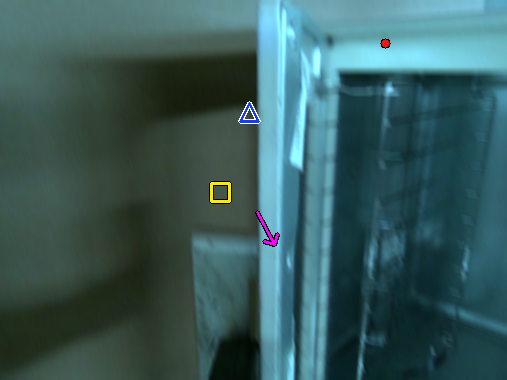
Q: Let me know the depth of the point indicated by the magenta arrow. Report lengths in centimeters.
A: 13 centimetres
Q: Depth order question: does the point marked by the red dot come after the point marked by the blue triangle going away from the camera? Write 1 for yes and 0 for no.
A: 0
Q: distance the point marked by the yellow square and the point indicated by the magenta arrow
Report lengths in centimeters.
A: 15 centimetres
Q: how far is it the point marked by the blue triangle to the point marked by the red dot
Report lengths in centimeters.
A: 10 centimetres
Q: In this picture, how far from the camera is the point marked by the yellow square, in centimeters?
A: 28 centimetres
